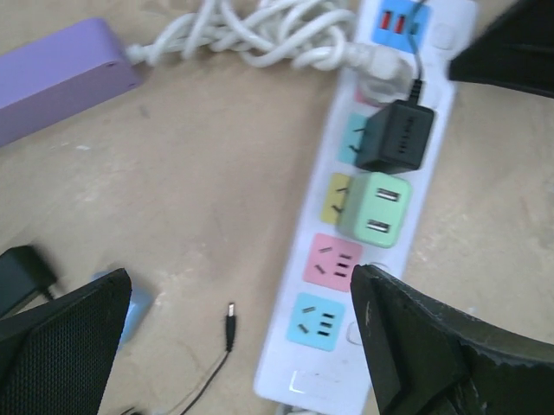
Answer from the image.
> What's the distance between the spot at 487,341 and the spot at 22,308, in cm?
The spot at 22,308 lies at a distance from the spot at 487,341 of about 30.5 cm.
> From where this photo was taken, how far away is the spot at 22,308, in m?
From where the picture was taken, the spot at 22,308 is about 0.268 m away.
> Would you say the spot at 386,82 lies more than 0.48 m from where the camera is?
No.
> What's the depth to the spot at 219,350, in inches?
Along the camera's viewing axis, the spot at 219,350 is 11.0 in out.
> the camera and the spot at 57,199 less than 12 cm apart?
No.
